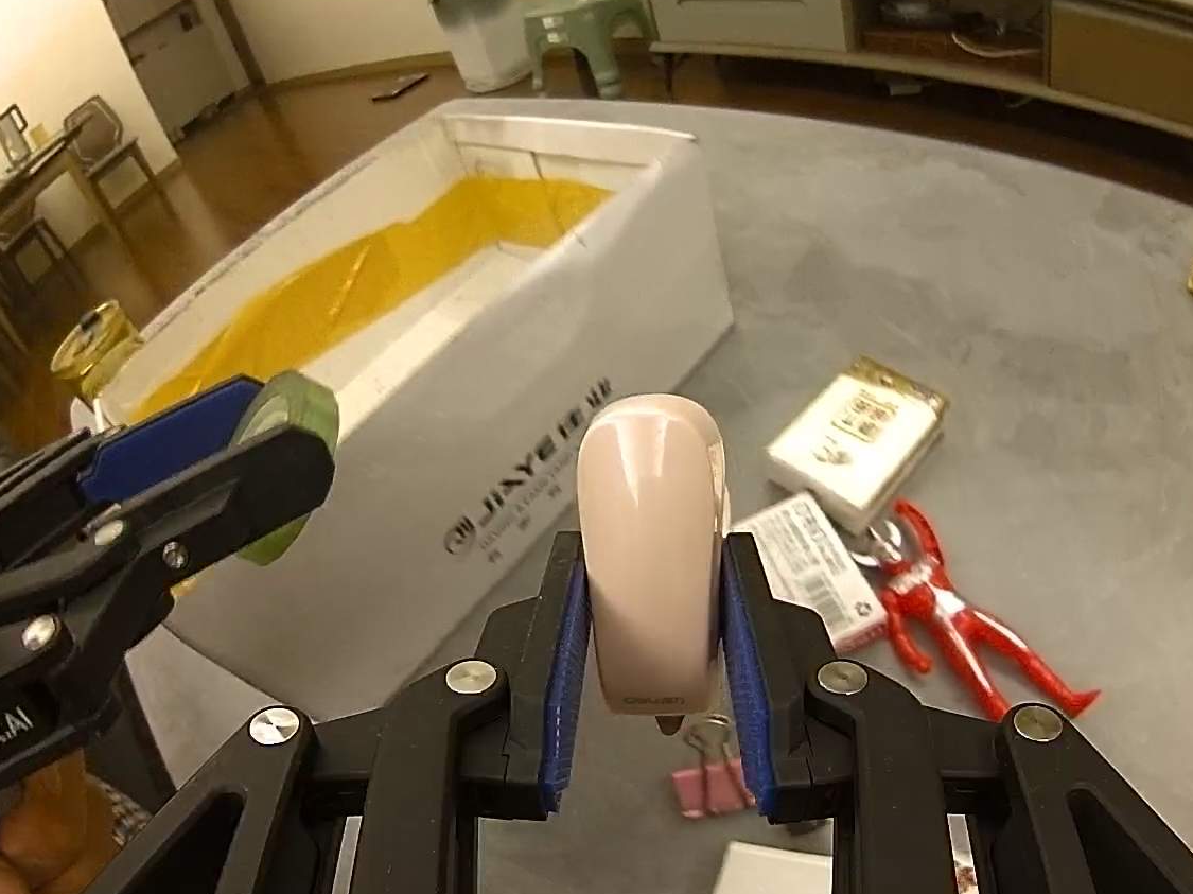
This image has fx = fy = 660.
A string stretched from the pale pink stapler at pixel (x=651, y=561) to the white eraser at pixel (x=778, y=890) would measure 14.6 cm.
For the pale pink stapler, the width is 2.3 cm.
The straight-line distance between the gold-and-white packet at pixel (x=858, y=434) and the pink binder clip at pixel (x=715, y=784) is 15.4 cm.
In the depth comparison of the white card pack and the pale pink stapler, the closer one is the pale pink stapler.
